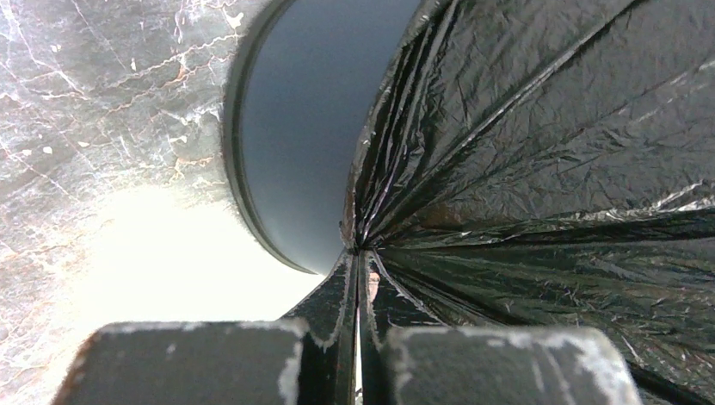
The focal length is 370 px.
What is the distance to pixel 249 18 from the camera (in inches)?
8.82

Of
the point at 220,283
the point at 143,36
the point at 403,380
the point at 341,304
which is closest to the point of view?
the point at 403,380

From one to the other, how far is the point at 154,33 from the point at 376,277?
17.4cm

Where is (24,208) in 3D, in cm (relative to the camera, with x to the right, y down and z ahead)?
(-15.0, 0.3, 16.8)

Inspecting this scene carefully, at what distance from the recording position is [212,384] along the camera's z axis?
0.099ft

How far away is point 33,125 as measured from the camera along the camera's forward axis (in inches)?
6.47

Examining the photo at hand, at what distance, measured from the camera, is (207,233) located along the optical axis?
0.767 ft

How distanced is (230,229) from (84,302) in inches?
3.34

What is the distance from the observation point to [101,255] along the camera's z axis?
19.3 centimetres

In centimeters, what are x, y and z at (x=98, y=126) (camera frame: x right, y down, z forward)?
(-12.6, -3.7, 18.1)

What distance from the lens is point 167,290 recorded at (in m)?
0.223

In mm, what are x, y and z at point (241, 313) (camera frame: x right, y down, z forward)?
(-83, 79, 265)

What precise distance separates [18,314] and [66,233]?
42 millimetres

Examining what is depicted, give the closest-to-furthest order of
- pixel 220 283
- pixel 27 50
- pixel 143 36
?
pixel 27 50 → pixel 143 36 → pixel 220 283

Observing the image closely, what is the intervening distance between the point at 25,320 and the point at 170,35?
0.513ft

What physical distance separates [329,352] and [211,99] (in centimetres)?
20.9

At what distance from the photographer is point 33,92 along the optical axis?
0.532 feet

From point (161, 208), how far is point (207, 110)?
0.062 m

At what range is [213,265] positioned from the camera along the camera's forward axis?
241 mm

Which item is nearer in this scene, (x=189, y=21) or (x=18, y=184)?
(x=18, y=184)

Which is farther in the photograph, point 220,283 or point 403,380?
point 220,283

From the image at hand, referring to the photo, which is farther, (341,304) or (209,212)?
(209,212)

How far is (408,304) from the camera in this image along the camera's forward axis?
87 millimetres
